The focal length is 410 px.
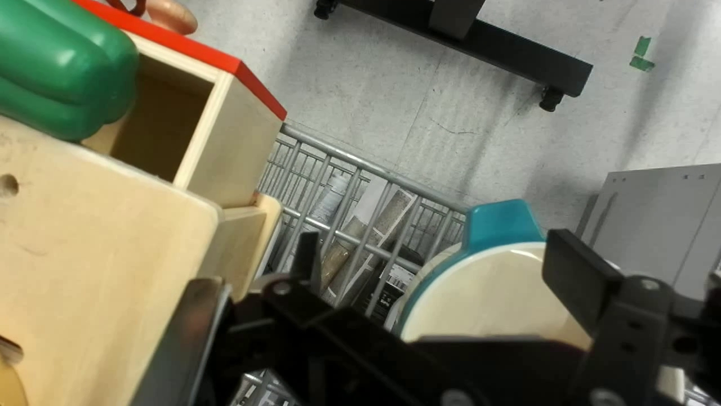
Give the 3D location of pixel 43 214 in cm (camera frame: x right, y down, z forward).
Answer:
(-10.8, 0.4, 14.1)

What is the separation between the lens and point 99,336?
0.140 meters

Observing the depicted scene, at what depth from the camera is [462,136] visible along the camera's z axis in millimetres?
937

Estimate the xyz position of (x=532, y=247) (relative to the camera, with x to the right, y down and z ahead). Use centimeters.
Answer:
(7.8, 2.0, 18.7)

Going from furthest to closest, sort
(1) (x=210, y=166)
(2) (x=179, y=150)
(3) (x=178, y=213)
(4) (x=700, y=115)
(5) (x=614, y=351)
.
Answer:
(4) (x=700, y=115) → (2) (x=179, y=150) → (1) (x=210, y=166) → (3) (x=178, y=213) → (5) (x=614, y=351)

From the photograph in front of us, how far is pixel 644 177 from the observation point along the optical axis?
74.0 cm

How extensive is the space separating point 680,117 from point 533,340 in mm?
1080

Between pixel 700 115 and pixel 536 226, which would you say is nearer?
pixel 536 226

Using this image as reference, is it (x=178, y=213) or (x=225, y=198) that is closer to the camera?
(x=178, y=213)

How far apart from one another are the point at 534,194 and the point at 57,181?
931 mm

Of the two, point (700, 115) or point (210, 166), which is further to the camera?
point (700, 115)

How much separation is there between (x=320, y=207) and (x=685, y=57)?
87.1 cm

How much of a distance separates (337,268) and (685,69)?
34.66 inches

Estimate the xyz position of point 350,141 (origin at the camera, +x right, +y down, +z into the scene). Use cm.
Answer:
(-2.0, -14.0, 94.8)

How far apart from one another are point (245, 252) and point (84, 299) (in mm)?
85

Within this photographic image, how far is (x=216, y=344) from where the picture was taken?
9.7cm

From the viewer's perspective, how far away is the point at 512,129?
932 mm

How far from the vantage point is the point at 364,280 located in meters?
0.772

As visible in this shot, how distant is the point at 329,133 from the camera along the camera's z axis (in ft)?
3.117

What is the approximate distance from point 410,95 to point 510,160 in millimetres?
270

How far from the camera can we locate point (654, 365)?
79 millimetres

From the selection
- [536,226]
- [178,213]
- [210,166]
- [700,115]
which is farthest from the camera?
[700,115]

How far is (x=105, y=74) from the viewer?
134 mm
